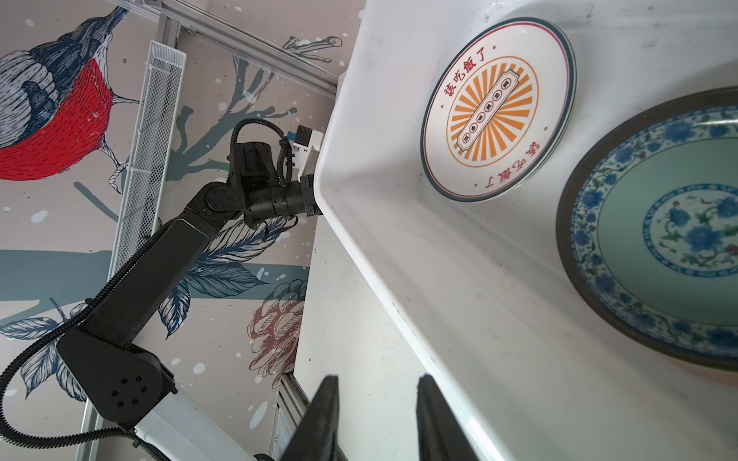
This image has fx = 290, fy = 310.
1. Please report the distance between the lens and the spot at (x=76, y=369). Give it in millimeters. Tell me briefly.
From the lens, the spot at (x=76, y=369) is about 336mm away.
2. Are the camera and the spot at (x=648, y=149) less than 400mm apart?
Yes
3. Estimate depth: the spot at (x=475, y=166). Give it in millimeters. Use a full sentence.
The z-distance from the camera to the spot at (x=475, y=166) is 320mm.
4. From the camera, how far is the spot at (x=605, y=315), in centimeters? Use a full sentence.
The z-distance from the camera to the spot at (x=605, y=315) is 20.1cm.
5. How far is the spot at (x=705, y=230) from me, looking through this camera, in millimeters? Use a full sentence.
From the viewpoint of this photo, the spot at (x=705, y=230) is 172mm away.
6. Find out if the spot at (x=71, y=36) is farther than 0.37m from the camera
Yes
